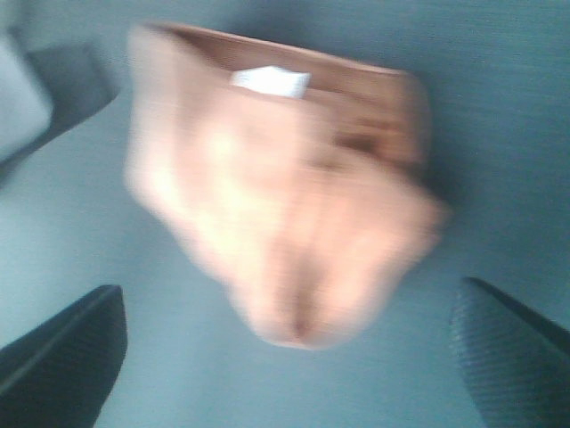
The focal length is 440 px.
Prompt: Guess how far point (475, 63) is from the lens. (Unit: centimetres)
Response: 21.4 cm

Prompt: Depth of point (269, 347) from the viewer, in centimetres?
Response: 30.1 cm

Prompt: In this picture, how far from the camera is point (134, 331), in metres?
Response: 0.392 m

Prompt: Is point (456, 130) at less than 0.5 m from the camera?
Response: yes

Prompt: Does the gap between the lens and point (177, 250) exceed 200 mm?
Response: yes

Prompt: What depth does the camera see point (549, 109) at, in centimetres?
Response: 19.8 cm

